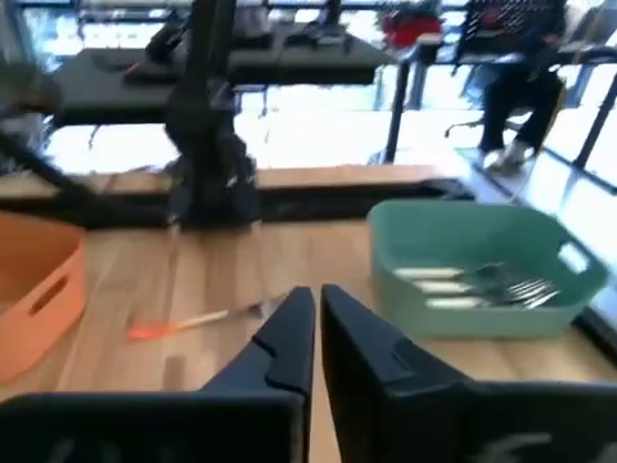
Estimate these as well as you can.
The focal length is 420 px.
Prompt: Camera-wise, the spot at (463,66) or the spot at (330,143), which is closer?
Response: spot at (463,66)

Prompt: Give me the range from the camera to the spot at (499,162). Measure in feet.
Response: 10

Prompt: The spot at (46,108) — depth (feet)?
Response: 1

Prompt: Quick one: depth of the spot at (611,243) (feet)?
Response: 7

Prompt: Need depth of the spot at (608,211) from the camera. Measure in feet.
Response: 8

